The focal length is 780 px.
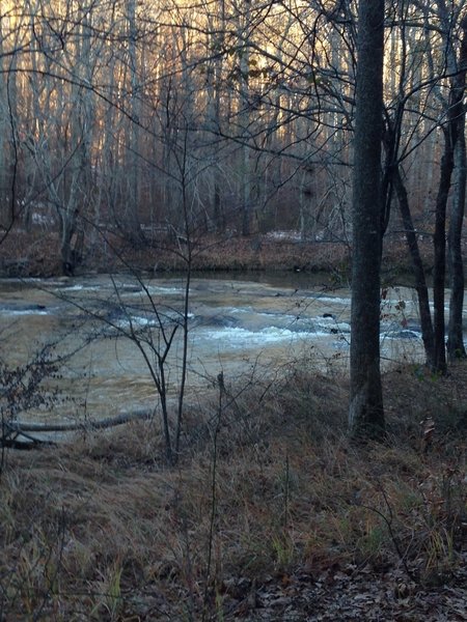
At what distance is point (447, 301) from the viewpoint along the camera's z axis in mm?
21906

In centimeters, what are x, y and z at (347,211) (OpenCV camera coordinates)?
(147, -129, 1013)

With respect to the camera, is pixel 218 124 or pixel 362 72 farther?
pixel 218 124

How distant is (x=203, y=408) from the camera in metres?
8.92

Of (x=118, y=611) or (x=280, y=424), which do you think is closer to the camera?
(x=118, y=611)

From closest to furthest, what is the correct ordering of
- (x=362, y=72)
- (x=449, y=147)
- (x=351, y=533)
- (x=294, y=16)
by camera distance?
1. (x=351, y=533)
2. (x=362, y=72)
3. (x=294, y=16)
4. (x=449, y=147)

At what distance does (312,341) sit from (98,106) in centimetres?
1152

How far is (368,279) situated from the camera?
6.45 meters

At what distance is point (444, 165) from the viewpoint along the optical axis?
9.32 metres

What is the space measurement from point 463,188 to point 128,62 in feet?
17.1

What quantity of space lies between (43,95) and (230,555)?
27.3 metres

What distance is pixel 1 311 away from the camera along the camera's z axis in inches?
800

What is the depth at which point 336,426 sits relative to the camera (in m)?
7.30

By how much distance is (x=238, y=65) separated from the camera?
25.4ft

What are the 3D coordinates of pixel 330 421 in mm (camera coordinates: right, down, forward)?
(935, 1065, 7523)

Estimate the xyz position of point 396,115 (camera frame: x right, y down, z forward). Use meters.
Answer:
(1.56, -1.87, 7.46)

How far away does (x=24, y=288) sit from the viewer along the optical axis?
2491 centimetres

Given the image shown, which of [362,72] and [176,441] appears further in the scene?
[176,441]

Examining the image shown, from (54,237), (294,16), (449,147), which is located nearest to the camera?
(294,16)

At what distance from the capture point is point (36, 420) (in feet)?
34.3

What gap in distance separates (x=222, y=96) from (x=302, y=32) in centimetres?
113

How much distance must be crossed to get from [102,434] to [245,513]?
382 centimetres

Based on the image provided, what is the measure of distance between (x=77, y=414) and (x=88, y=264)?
15.0 meters
